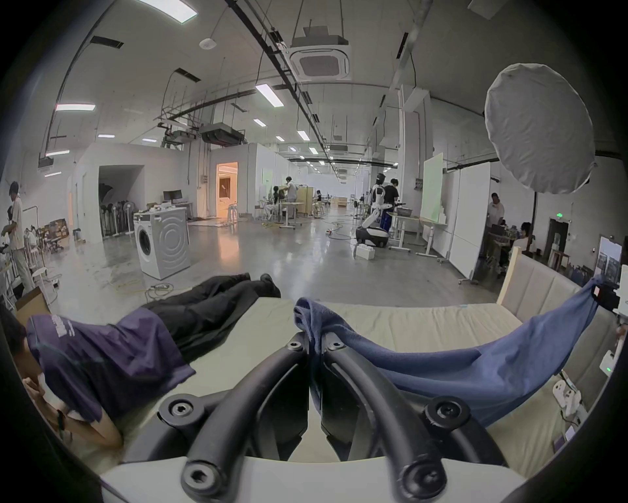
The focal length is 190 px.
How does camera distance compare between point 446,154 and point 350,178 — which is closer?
point 446,154

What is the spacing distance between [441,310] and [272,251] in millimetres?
2908

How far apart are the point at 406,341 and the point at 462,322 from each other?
374 mm

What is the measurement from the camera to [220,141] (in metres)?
5.436

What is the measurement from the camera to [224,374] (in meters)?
0.448

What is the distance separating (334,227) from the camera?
217.12 inches

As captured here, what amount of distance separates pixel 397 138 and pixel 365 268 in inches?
226.41

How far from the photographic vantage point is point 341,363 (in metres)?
0.073

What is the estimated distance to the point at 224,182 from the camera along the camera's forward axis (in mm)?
6533

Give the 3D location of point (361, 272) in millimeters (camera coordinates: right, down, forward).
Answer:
(654, 285, 2540)

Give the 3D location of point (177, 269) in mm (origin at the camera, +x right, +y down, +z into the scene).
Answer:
(-1816, 219, 2039)

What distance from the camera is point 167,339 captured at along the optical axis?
16.77 inches

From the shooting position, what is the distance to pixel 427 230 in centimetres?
401.5

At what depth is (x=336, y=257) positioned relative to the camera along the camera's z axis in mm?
3142

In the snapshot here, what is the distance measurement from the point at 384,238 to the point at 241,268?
9.257ft

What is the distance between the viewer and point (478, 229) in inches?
77.51

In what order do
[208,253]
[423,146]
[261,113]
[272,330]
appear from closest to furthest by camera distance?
[272,330]
[208,253]
[423,146]
[261,113]

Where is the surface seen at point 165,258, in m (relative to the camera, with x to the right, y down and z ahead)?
(-1.837, 0.074, 1.817)

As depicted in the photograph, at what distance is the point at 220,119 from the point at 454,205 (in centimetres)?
760.8

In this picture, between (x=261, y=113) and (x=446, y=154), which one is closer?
(x=446, y=154)

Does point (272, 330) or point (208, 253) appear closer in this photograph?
point (272, 330)

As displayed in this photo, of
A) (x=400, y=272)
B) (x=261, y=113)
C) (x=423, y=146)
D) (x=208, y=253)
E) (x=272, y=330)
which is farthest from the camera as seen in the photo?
(x=261, y=113)

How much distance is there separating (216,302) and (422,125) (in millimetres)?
6814
